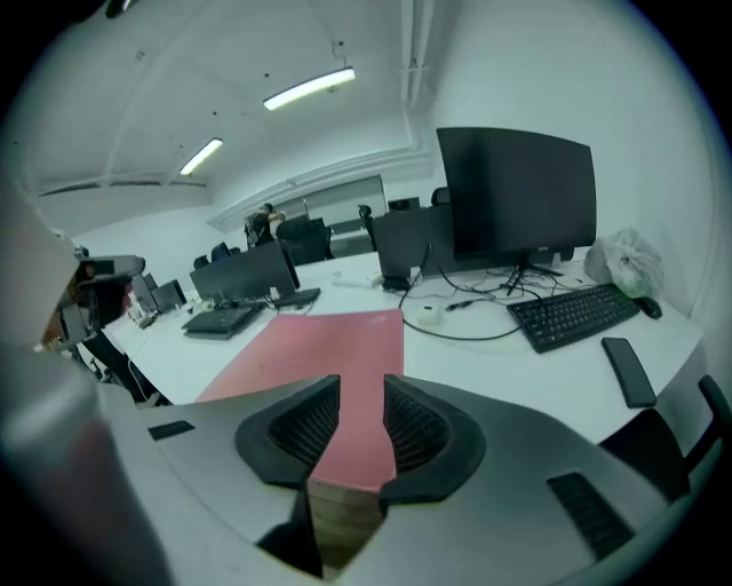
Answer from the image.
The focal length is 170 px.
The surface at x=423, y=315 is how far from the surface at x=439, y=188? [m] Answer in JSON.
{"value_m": 1.305}

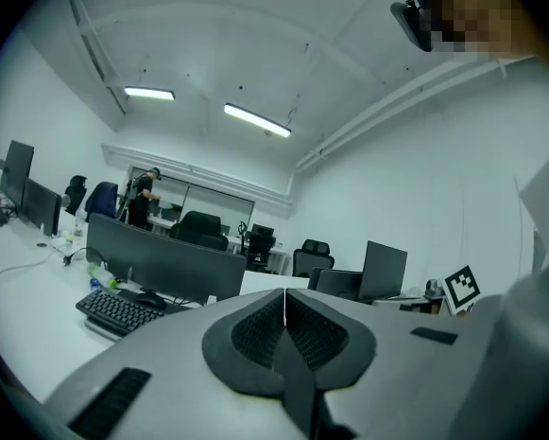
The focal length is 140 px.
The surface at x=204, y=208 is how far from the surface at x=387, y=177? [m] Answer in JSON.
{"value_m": 3.735}

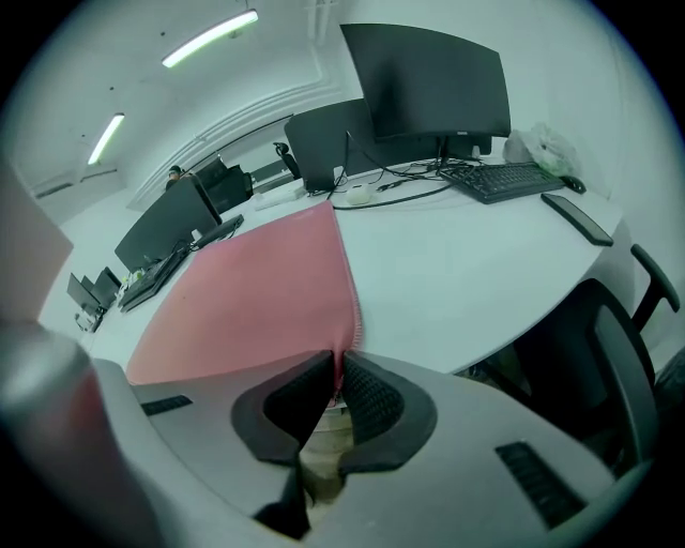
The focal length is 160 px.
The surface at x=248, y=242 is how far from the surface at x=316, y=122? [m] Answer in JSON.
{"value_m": 0.406}

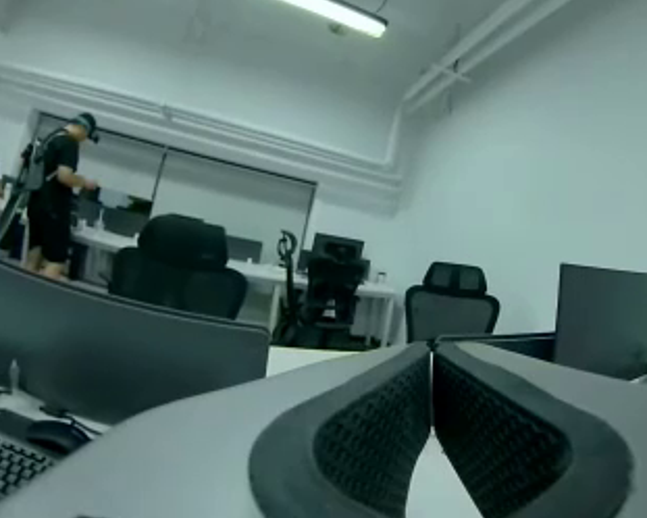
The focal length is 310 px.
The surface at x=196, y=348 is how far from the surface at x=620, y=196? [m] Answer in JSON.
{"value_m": 1.708}

